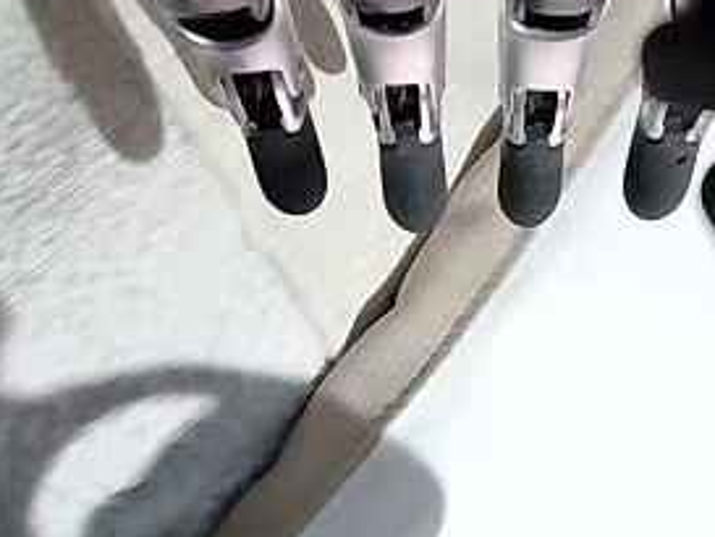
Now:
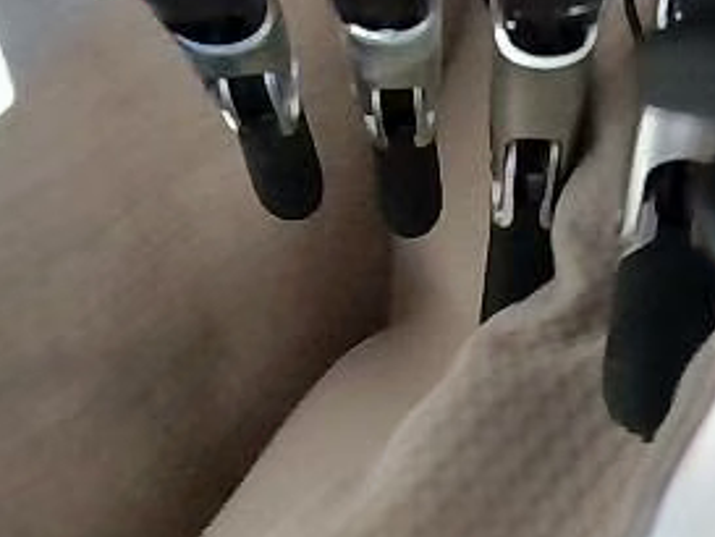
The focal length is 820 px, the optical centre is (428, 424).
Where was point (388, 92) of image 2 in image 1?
on the gripper
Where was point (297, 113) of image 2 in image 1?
on the gripper
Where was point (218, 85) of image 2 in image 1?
on the gripper
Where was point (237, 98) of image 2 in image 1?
on the gripper
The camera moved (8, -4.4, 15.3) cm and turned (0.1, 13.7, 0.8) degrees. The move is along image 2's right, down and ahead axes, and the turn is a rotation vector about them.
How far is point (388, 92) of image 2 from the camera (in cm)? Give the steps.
In image 1: it moves with the camera, so can't triangulate
Depth by eye ≈ 14.8 cm
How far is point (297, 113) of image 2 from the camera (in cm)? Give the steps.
In image 1: it moves with the camera, so can't triangulate
Depth by eye ≈ 14.5 cm
